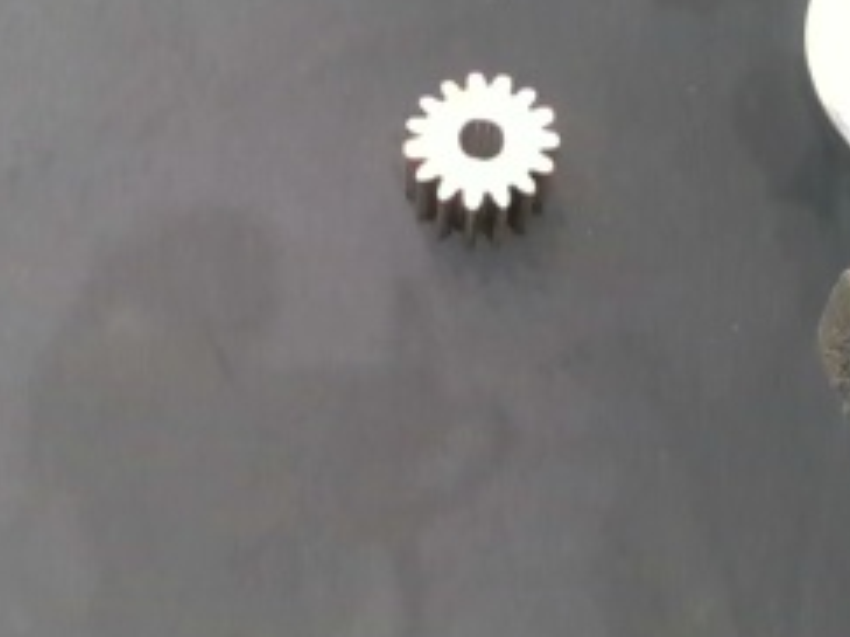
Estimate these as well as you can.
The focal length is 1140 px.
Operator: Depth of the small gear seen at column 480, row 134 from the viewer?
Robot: 15.5 inches
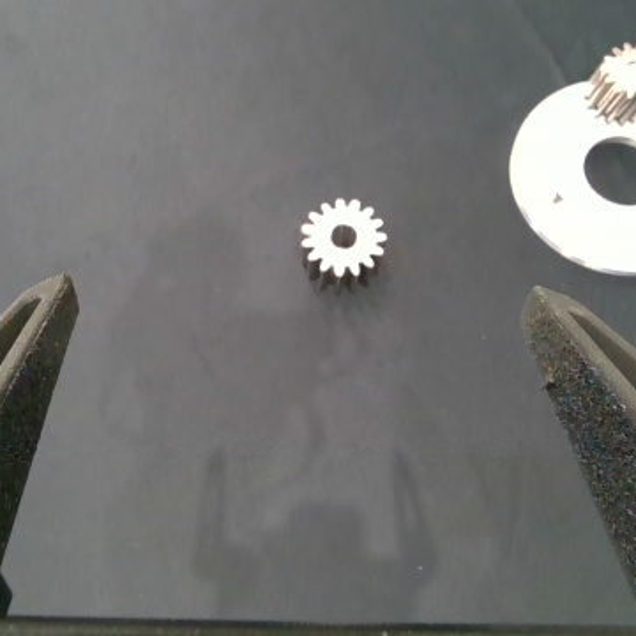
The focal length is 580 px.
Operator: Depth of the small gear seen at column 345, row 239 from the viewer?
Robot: 14.3 inches
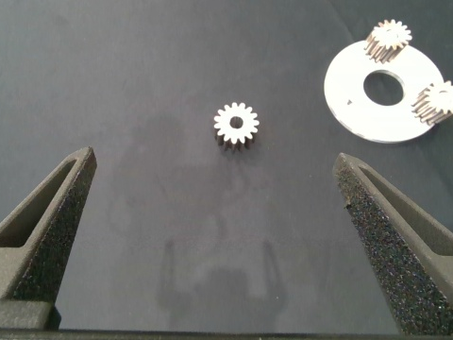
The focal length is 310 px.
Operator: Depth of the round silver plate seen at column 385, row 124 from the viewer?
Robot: 14.3 inches
